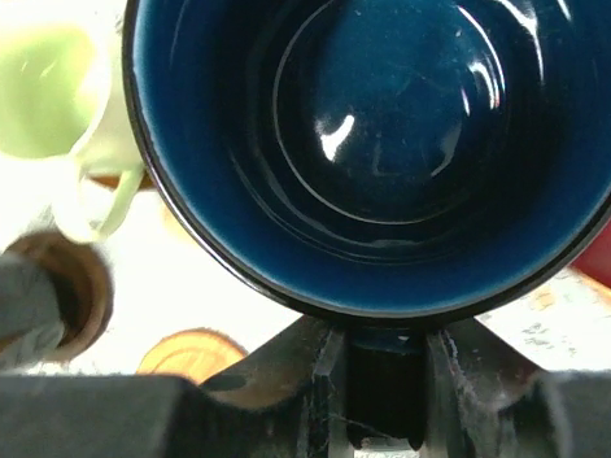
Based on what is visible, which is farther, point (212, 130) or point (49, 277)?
point (49, 277)

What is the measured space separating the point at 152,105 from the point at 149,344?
0.32 metres

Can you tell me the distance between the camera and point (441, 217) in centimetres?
14.2

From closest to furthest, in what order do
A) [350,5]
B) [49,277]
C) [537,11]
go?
[537,11]
[350,5]
[49,277]

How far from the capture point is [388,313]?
0.10 meters

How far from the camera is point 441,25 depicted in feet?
0.45

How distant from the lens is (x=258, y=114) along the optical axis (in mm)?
139

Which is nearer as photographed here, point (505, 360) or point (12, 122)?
point (505, 360)

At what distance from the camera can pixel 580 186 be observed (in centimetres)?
9.7

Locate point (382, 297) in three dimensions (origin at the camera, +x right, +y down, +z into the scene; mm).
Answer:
(14, 12, 101)

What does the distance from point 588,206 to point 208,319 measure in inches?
12.63

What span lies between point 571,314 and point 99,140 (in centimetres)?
28.3

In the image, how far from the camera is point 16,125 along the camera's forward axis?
0.33m

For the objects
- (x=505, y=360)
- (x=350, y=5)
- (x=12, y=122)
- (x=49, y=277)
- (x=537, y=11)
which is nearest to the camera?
(x=505, y=360)

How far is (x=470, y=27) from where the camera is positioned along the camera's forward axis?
0.13 meters

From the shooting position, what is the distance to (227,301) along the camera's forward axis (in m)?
0.38

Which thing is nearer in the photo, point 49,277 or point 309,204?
point 309,204

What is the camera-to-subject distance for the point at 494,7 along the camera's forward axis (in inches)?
4.91

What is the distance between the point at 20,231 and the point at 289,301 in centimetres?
37.7

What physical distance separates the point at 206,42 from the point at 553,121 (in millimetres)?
74

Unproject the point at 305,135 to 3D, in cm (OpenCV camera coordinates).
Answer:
(0.0, -2.4, 14.6)

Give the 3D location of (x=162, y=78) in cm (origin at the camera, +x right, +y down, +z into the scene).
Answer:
(-2.5, -2.7, 10.3)

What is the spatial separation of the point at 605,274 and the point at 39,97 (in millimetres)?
349
